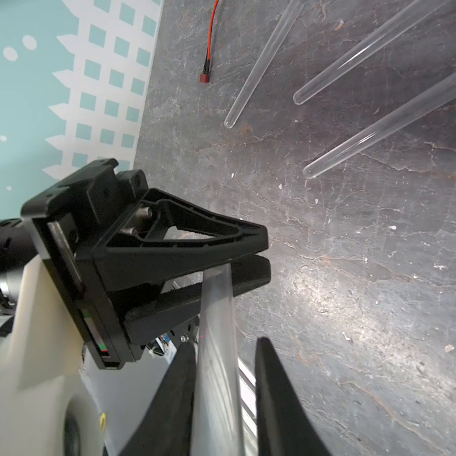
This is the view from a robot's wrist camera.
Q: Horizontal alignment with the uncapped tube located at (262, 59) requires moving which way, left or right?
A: Right
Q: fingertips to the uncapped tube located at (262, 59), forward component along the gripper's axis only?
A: 0.313 meters
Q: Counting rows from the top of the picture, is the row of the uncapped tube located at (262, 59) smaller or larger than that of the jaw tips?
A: Smaller
